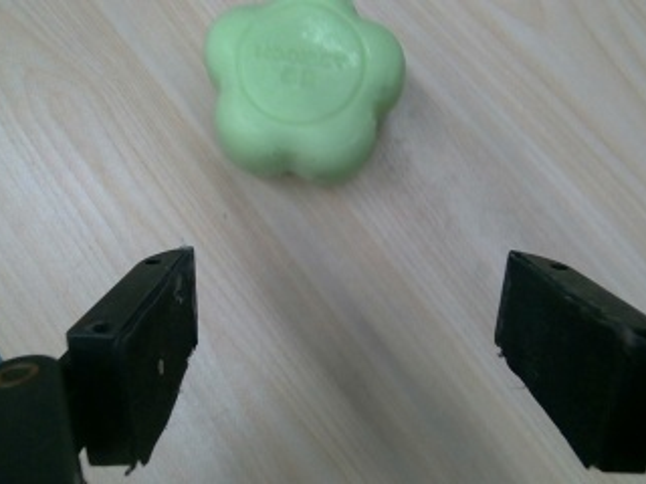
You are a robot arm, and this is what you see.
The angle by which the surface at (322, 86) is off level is 1°.
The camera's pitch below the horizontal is 85°.
